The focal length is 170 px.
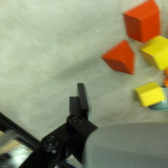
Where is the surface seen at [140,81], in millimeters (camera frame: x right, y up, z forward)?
(110, 4, 346)

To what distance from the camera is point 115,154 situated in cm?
7.0

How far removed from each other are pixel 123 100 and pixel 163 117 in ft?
0.555

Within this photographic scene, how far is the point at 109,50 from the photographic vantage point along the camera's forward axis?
0.270 m

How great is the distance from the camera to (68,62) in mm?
263

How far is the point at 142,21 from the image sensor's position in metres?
0.214

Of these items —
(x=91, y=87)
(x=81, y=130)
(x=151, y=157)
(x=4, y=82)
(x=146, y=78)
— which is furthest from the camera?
(x=146, y=78)

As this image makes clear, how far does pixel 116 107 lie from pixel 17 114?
214 millimetres

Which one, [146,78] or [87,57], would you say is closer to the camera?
[87,57]

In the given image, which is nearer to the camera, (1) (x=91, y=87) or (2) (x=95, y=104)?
(1) (x=91, y=87)

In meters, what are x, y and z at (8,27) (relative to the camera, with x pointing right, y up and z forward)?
(-0.095, 0.071, 0.199)

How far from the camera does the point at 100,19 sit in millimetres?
229

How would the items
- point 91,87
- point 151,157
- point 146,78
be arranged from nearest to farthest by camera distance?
point 151,157, point 91,87, point 146,78

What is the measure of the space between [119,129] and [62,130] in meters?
0.039

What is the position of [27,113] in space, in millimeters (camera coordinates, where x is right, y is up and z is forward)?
(-112, -58, 317)

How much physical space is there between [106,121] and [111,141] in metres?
0.350

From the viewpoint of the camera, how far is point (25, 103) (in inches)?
11.76

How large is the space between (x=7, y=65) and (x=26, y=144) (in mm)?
207

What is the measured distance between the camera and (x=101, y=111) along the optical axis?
0.380 m

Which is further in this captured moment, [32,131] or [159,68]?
[32,131]

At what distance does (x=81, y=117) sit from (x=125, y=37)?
0.190 metres

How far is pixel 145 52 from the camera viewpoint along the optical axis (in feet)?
0.898

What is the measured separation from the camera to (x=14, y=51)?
0.729 ft
